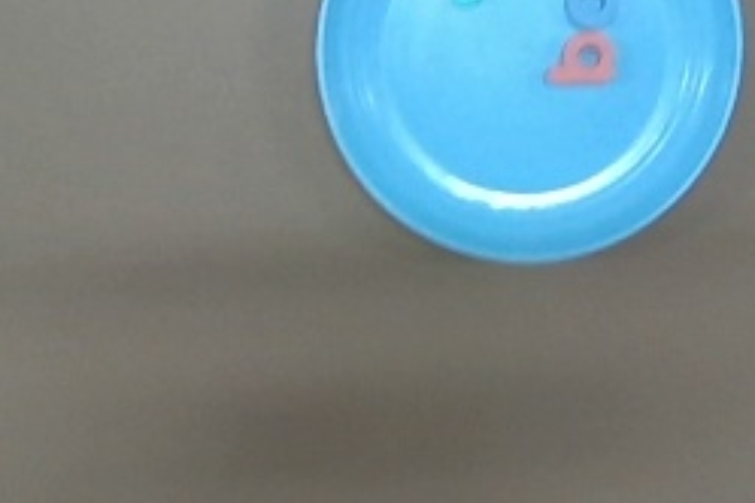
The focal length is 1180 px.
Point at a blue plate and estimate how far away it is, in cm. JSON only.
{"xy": [432, 153], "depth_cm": 57.0}
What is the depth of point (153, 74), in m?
0.571
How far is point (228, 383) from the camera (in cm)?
59.8
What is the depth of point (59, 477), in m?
0.608
